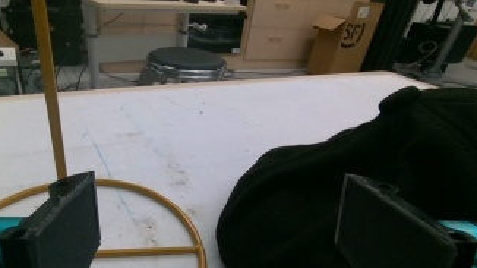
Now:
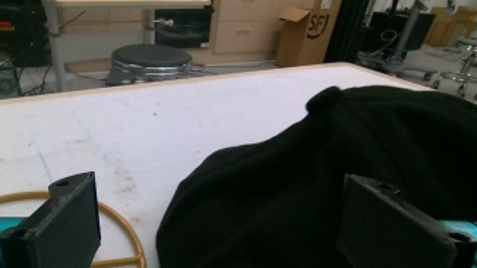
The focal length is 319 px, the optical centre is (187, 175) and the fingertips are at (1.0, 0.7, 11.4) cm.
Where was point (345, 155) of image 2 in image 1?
[431, 153]
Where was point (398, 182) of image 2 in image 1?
out of view
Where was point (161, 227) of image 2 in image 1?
[222, 219]
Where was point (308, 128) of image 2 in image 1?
[382, 126]
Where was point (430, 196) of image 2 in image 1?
out of view
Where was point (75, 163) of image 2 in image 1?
[128, 155]
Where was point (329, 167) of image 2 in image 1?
[413, 165]
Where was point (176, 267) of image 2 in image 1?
[242, 257]
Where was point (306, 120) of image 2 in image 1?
[378, 120]
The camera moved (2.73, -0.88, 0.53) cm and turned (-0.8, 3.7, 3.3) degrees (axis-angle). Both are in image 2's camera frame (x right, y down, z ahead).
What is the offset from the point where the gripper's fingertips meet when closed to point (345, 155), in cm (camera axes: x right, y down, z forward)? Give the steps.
Same point in image 1: (431, 153)
Lens distortion: small
Without the rotation = (431, 153) rotated by (0.8, -3.7, -3.3) degrees = (398, 137)
Disparity in x = 398 - 345 = 53 px
Pixels from centre = 398 - 187 = 211 px
Depth = (focal length * move right - pixels from centre * move ahead) / disparity = (319 * 2.73 - 211 * 0.53) / 53 = (870.87 - 111.83) / 53 = 759.04 / 53 = 14.3 cm
Right of the camera = (x - centre x) * depth / focal length = (345 - 187) * 14.3 / 319 = 7.1 cm
Down from the camera = (y - centre y) * depth / focal length = (155 - 175) * 14.3 / 319 = -0.9 cm
From the fingertips = (right, down, depth) - fingertips = (7.1, -0.9, 14.3) - (1.0, 0.7, 11.4) = (6.1, -1.6, 2.9) cm
If I closed now, would that point be between the fingertips? no
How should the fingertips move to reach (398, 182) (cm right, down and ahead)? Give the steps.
Same point in image 1: out of view, so can't triangulate
Depth by eye ~ 12.3 cm
Right of the camera = (x - centre x) * depth / focal length = (398 - 187) * 12.3 / 319 = 8.1 cm
Down from the camera = (y - centre y) * depth / focal length = (182 - 175) * 12.3 / 319 = 0.3 cm
From the fingertips = (right, down, depth) - fingertips = (8.1, 0.3, 12.3) - (1.0, 0.7, 11.4) = (7.1, -0.4, 0.9) cm
If I closed now, would that point be between the fingertips? no
